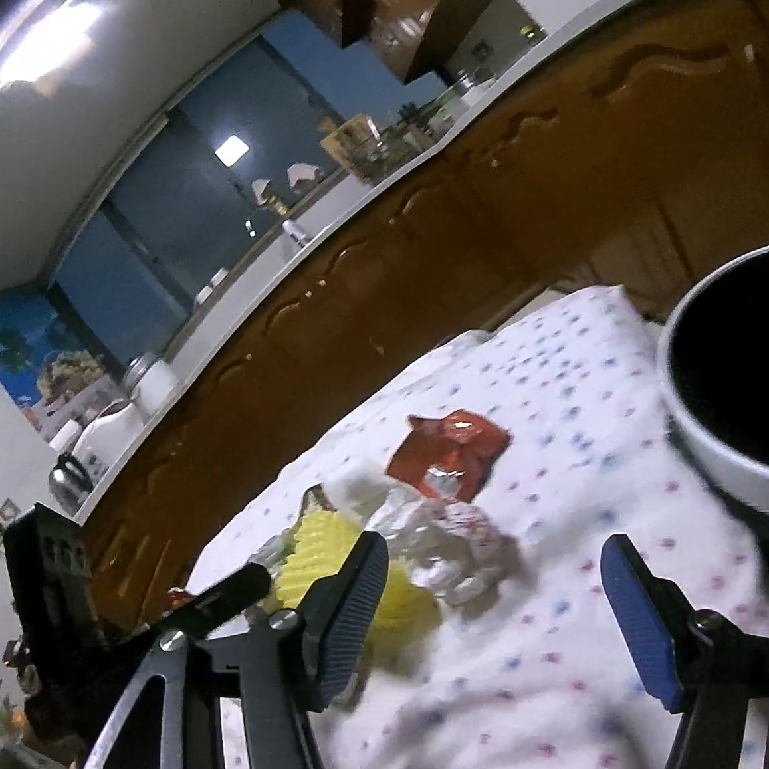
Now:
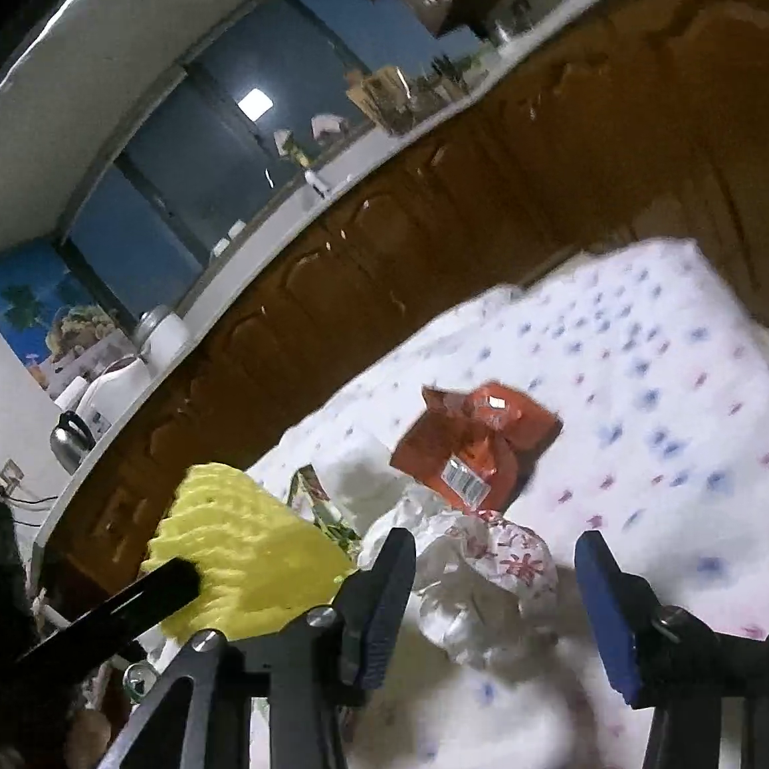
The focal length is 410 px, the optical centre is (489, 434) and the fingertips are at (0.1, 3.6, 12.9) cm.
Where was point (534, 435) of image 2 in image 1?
[491, 446]
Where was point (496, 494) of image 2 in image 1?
[465, 489]
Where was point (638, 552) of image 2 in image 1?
[556, 512]
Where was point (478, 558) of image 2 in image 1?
[440, 520]
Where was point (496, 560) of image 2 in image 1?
[452, 521]
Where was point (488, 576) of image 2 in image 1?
[447, 529]
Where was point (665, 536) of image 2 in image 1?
[576, 500]
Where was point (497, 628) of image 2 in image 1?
[460, 571]
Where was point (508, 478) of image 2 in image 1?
[473, 477]
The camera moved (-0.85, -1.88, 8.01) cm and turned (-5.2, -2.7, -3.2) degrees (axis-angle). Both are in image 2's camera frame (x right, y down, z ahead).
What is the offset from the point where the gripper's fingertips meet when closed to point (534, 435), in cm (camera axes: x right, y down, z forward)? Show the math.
Match in image 1: (491, 446)
Lens distortion: small
Corrected for the turn = (491, 446) rotated by (5.2, 2.7, 3.2) degrees = (511, 409)
Shift in y = 409 - 435 = -26 px
Pixels from centre = 409 - 434 = -25 px
Depth = (focal length * move down - pixels from centre * move ahead) / shift = (410 * (-1.88) - (-25) * 8.01) / (-26) = (-770.8 - (-200.25)) / (-26) = -570.55 / (-26) = 21.9 cm
Right of the camera = (x - centre x) * depth / focal length = (534 - 489) * 21.9 / 410 = 2.4 cm
Down from the camera = (y - centre y) * depth / focal length = (435 - 434) * 21.9 / 410 = 0.1 cm
From the fingertips = (right, down, depth) - fingertips = (2.4, 0.1, 21.9) - (0.1, 3.6, 12.9) = (2.3, -3.5, 9.0) cm
Would the fingertips close on that exact spot? no
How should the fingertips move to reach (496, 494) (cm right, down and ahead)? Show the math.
Match in image 1: (465, 489)
Lens distortion: small
Corrected for the turn = (465, 489) rotated by (5.2, 2.7, 3.2) degrees = (482, 451)
Shift in y = 451 - 494 = -43 px
Pixels from centre = 451 - 434 = 17 px
Depth = (focal length * move down - pixels from centre * move ahead) / shift = (410 * (-1.88) - 17 * 8.01) / (-43) = (-770.8 - 136.17) / (-43) = -906.97 / (-43) = 21.1 cm
Right of the camera = (x - centre x) * depth / focal length = (496 - 489) * 21.1 / 410 = 0.4 cm
Down from the camera = (y - centre y) * depth / focal length = (494 - 434) * 21.1 / 410 = 3.1 cm
From the fingertips = (right, down, depth) - fingertips = (0.4, 3.1, 21.1) - (0.1, 3.6, 12.9) = (0.3, -0.5, 8.2) cm
Would the fingertips close on that exact spot? no
